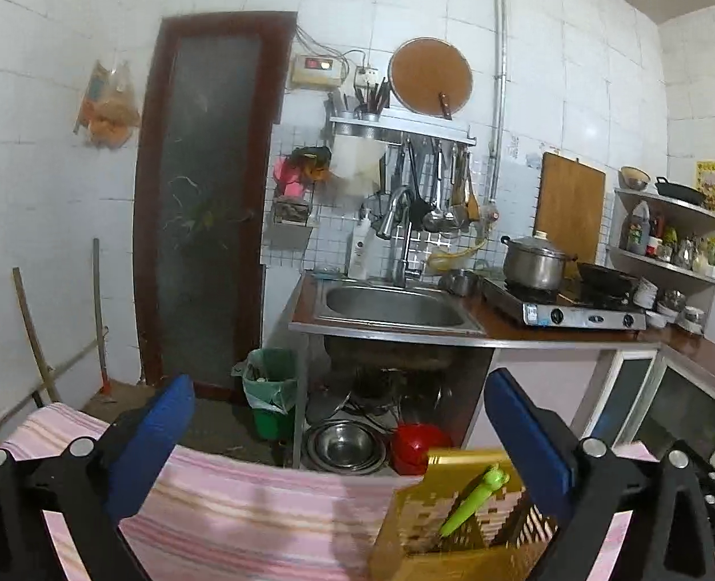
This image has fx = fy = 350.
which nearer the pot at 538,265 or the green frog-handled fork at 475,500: The green frog-handled fork.
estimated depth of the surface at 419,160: 1337 mm.
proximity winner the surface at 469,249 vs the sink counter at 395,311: The sink counter at 395,311.
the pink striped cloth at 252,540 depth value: 300 mm.
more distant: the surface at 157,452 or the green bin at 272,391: The green bin at 272,391.
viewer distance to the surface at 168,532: 275 mm.
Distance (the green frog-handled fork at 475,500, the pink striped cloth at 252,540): 236 mm.
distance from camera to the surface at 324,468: 1126 mm.
